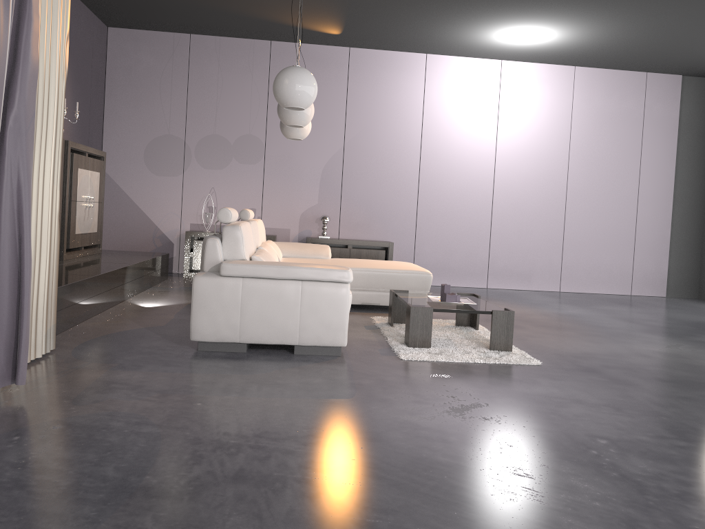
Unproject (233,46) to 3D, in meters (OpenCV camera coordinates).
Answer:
(-1.49, -2.36, 7.66)

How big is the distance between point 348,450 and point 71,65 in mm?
5746

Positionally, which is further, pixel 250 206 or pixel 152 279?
pixel 250 206

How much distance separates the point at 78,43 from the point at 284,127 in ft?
8.72

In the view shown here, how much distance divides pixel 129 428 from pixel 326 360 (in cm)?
143

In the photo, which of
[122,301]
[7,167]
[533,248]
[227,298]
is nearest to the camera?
[7,167]

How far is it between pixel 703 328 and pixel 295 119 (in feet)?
13.7

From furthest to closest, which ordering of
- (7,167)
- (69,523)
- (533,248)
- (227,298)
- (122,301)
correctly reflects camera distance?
(533,248)
(122,301)
(227,298)
(7,167)
(69,523)

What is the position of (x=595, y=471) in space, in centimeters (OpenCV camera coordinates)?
(86, 83, 215)

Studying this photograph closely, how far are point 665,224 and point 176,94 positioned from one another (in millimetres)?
6662

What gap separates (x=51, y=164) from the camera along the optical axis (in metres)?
3.16

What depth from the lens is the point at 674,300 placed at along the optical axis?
7923 mm

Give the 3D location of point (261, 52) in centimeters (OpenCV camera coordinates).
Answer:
(-114, -230, 769)

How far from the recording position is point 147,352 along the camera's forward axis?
138 inches

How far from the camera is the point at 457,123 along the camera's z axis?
26.1 ft

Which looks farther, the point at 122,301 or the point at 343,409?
the point at 122,301

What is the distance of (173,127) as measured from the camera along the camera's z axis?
25.0 ft

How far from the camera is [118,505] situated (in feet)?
5.60

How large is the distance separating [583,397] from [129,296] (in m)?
3.95

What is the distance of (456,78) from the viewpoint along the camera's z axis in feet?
26.0

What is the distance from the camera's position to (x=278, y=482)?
191 cm

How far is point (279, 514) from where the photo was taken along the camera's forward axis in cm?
171

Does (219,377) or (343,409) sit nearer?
(343,409)
